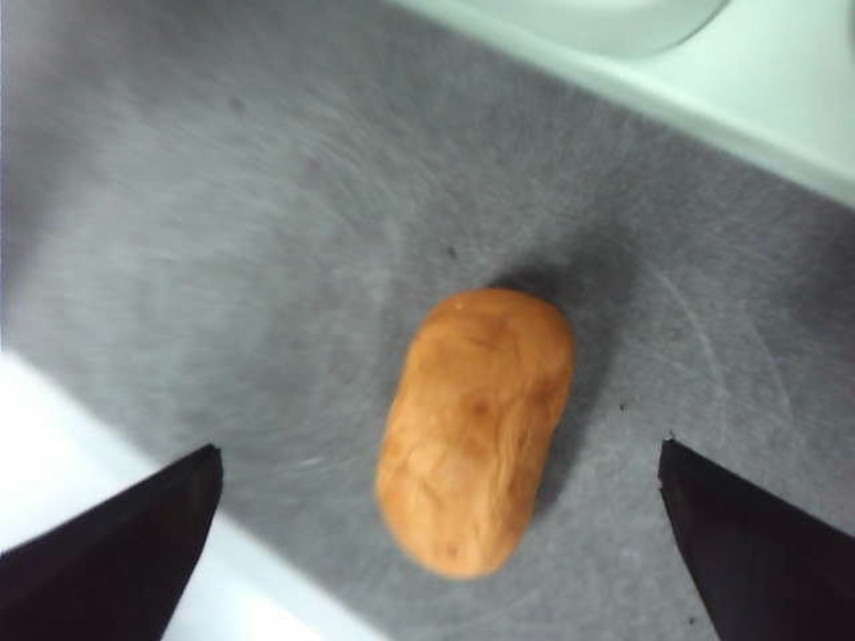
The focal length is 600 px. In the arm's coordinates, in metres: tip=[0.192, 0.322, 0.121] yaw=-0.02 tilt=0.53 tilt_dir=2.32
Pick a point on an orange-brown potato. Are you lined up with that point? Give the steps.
Orange-brown potato: pixel (478, 426)
Going straight down, the gripper lands at: (503, 427)
Offset right in the picture ≈ -0.007 m
Offset up in the picture ≈ 0.000 m
Picture right, in the arm's axes = (cos(yaw), sin(yaw)) = (cos(-0.02), sin(-0.02)) = (1.000, -0.020)
Picture up, in the arm's axes = (-sin(yaw), cos(yaw)) = (0.020, 1.000)
Move = offset right × picture right + offset up × picture up = -0.007 × (1.000, -0.020) + 0.000 × (0.020, 1.000) = (-0.007, 0.000) m
Goal = tip + move = (0.192, 0.322) + (-0.007, 0.000) = (0.185, 0.322) m
Distance to move = √((-0.007)² + 0.000²) = 0.007 m
Lined up (within 0.02 m)? 0.007 < 0.02, so yes
